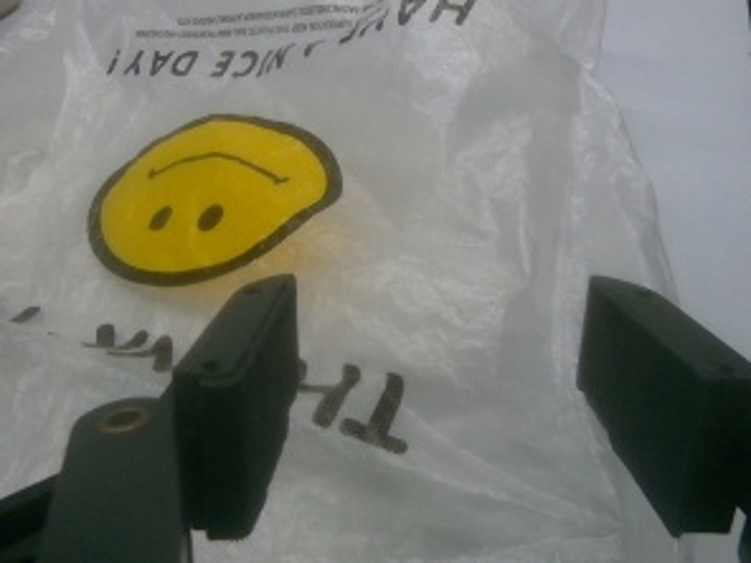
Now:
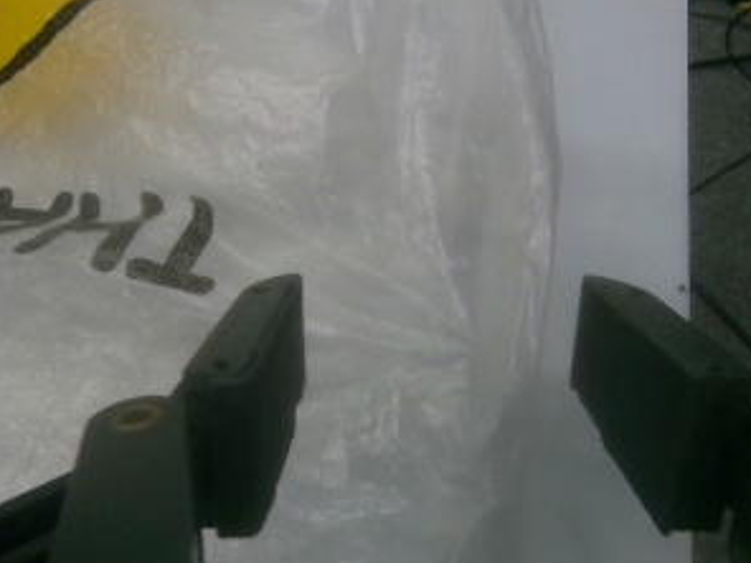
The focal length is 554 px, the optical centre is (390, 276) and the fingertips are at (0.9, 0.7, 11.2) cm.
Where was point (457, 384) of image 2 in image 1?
[611, 554]
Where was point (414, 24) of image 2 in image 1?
[562, 249]
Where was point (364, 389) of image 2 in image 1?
[527, 550]
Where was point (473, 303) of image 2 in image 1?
[620, 484]
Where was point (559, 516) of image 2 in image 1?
out of view
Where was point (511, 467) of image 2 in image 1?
out of view
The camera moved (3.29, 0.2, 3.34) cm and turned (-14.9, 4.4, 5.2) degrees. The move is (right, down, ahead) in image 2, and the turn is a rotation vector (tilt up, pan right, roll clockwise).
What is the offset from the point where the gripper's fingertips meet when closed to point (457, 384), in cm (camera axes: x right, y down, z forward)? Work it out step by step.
Same point in image 1: (611, 554)
Lens distortion: small
With the camera's turn undone = (611, 554) rotated by (14.9, -4.4, -5.2) degrees = (563, 370)
Parallax in x = 563 - 457 = 106 px
Pixels from centre = 563 - 390 = 173 px
Depth = (focal length * move right - pixels from centre * move ahead) / parallax = (554 * 3.29 - 173 * 3.34) / 106 = (1822.66 - 577.82) / 106 = 1244.84 / 106 = 11.7 cm
Right of the camera = (x - centre x) * depth / focal length = (457 - 390) * 11.7 / 554 = 1.4 cm
Down from the camera = (y - centre y) * depth / focal length = (384 - 276) * 11.7 / 554 = 2.3 cm
From the fingertips = (right, down, depth) - fingertips = (1.4, 2.3, 11.7) - (0.9, 0.7, 11.2) = (0.5, 1.6, 0.5) cm
If I closed now, would that point be between the fingertips? maybe
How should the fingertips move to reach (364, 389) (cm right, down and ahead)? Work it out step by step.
Same point in image 1: (527, 550)
Lens distortion: small
With the camera's turn undone = (527, 550) rotated by (14.9, -4.4, -5.2) degrees = (489, 375)
Parallax in x = 489 - 364 = 125 px
Pixels from centre = 489 - 390 = 99 px
Depth = (focal length * move right - pixels from centre * move ahead) / parallax = (554 * 3.29 - 99 * 3.34) / 125 = (1822.66 - 330.66) / 125 = 1492 / 125 = 11.9 cm
Right of the camera = (x - centre x) * depth / focal length = (364 - 390) * 11.9 / 554 = -0.6 cm
Down from the camera = (y - centre y) * depth / focal length = (389 - 276) * 11.9 / 554 = 2.4 cm
From the fingertips = (right, down, depth) - fingertips = (-0.6, 2.4, 11.9) - (0.9, 0.7, 11.2) = (-1.5, 1.7, 0.7) cm
If I closed now, would that point be between the fingertips? no
